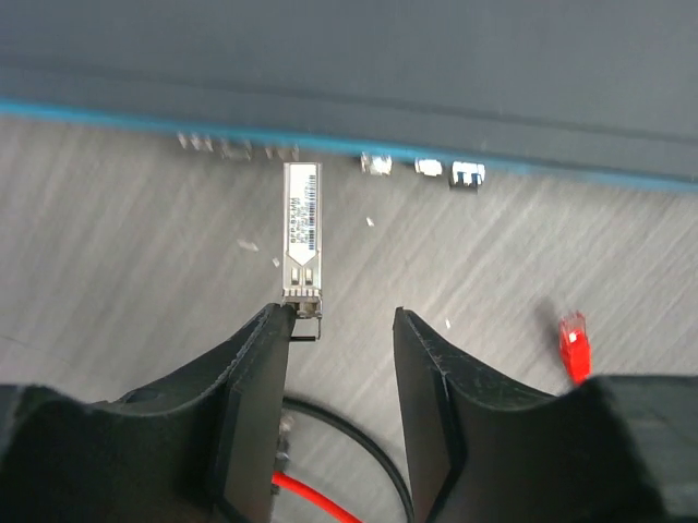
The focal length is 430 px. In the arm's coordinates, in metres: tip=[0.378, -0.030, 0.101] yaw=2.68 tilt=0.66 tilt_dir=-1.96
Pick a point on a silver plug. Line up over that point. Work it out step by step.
Silver plug: pixel (302, 234)
Where the gripper would land: (350, 261)
Offset right in the image ≈ -0.014 m
Offset up in the image ≈ 0.028 m
Image right, in the arm's axes = (cos(yaw), sin(yaw)) = (cos(2.68), sin(2.68)) = (-0.895, 0.445)
Image up, in the arm's axes = (-sin(yaw), cos(yaw)) = (-0.445, -0.895)
Move = offset right * image right + offset up * image up = -0.014 * (-0.895, 0.445) + 0.028 * (-0.445, -0.895) = (0.000, -0.031) m
Goal = tip + move = (0.378, -0.030) + (0.000, -0.031) = (0.378, -0.061) m
Length of the move = sqrt(0.000^2 + (-0.031)^2) = 0.031 m
Lined up to begin with (within 0.02 m)? 0.031 >= 0.02, so no
